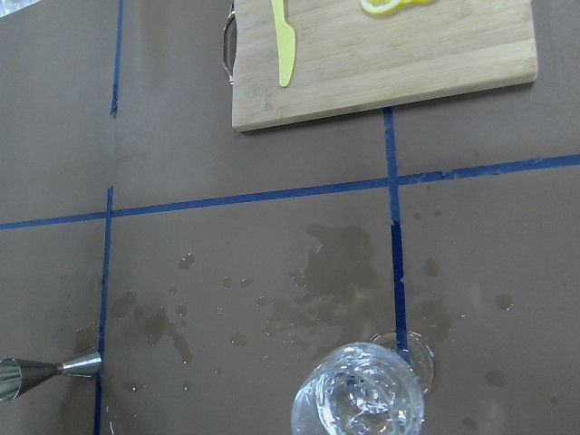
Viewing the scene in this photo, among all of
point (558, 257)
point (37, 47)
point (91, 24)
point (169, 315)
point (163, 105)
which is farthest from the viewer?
point (37, 47)

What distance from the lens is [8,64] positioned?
0.751m

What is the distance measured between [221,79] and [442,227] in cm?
33.8

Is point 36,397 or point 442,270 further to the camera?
point 36,397

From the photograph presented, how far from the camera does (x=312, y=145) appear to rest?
0.487 m

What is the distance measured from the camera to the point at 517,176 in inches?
15.64

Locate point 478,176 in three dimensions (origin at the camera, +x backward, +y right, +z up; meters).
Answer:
(-0.411, 0.183, 0.039)

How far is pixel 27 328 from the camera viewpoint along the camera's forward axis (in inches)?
24.81

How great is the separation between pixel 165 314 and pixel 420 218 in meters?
0.335

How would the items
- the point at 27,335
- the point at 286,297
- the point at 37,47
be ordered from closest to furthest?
the point at 286,297 → the point at 27,335 → the point at 37,47

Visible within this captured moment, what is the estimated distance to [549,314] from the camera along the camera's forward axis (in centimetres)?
37.1

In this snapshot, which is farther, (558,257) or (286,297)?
(286,297)

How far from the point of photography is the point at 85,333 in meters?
0.583

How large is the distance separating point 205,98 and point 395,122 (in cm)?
25.8

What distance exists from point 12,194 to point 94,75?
243 millimetres

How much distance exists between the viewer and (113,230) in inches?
23.26

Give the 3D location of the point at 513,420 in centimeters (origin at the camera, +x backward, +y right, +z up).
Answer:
(-36.9, 19.7, -18.1)

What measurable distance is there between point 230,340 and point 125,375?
0.544ft

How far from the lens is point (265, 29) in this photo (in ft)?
1.695

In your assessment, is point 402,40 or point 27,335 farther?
point 27,335

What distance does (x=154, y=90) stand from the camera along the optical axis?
0.600 metres

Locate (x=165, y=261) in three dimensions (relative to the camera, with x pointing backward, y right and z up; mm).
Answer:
(-547, -164, -59)

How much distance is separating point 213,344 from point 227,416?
0.081m
